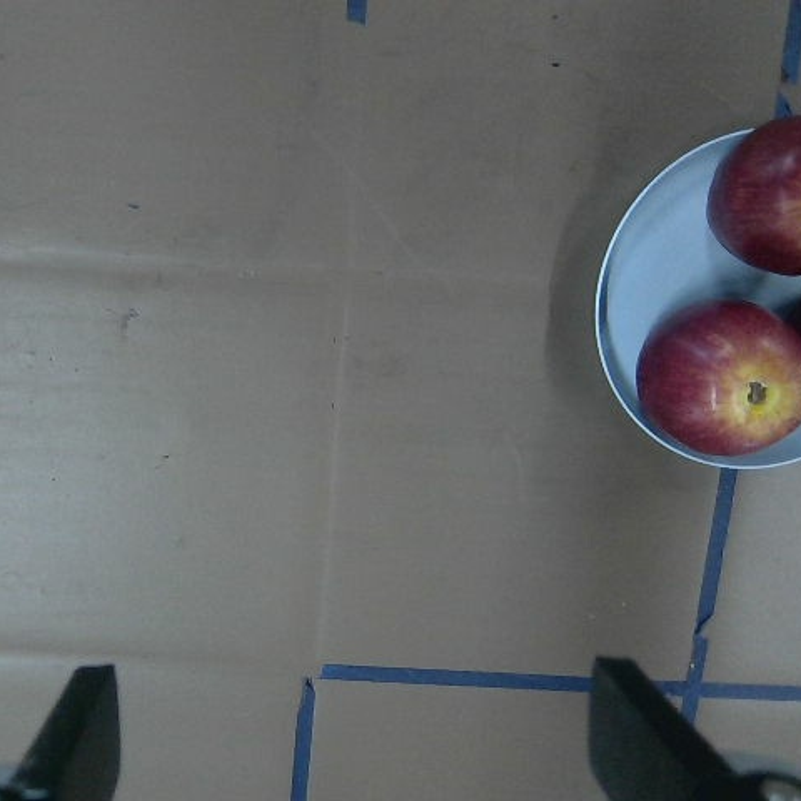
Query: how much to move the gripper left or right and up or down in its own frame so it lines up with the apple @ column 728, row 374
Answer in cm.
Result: right: 19.6cm, then up: 4.9cm
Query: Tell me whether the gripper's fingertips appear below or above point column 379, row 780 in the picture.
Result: above
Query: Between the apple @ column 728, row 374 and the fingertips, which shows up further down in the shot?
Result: the fingertips
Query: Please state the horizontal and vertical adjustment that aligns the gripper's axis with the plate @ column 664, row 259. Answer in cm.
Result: right: 19.0cm, then up: 10.8cm
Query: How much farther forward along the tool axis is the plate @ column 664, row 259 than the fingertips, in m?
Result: 0.279m
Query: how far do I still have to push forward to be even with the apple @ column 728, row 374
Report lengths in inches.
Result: 8.6in
